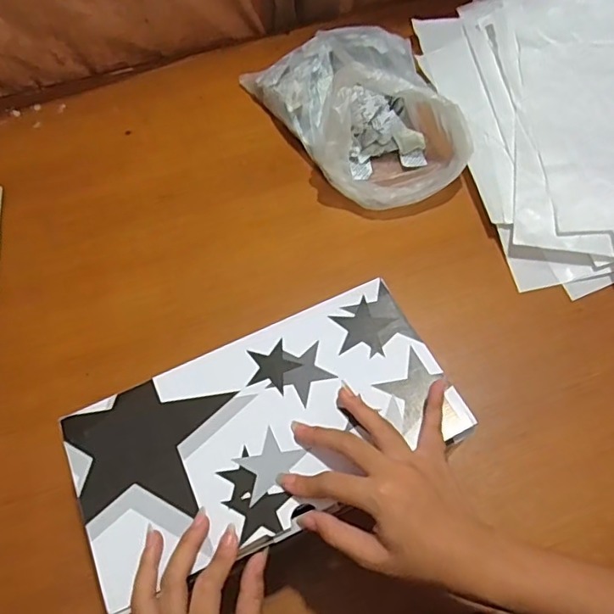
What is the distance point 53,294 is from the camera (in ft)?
1.88

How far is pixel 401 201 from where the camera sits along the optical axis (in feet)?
1.93

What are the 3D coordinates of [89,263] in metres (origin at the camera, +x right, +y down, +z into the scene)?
(-0.239, -0.048, 0.590)

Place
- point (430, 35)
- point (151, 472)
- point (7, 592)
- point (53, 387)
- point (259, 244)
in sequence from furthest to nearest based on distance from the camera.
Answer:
point (430, 35) → point (259, 244) → point (53, 387) → point (7, 592) → point (151, 472)

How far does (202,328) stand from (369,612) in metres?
0.30

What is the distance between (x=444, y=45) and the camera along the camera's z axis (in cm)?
68.7

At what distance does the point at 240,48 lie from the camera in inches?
28.60

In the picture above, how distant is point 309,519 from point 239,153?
445 mm

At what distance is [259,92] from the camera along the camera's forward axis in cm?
67.4

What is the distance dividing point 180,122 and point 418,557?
1.868ft

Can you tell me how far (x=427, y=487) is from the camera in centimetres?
33.9

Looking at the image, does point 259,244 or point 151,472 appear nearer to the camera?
point 151,472

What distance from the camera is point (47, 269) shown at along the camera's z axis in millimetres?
586

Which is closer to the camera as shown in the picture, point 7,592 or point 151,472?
point 151,472

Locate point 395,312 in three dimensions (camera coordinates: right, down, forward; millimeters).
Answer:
(72, 4, 437)

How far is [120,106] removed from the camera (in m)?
0.69

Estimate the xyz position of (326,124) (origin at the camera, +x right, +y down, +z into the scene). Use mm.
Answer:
(22, -199, 586)

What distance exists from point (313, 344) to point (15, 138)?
499mm

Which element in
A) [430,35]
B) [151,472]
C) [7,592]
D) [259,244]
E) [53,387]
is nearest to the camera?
[151,472]

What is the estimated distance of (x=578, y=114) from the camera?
2.039 ft

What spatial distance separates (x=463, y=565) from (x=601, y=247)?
0.37 metres

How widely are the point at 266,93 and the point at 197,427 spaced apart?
43.3cm
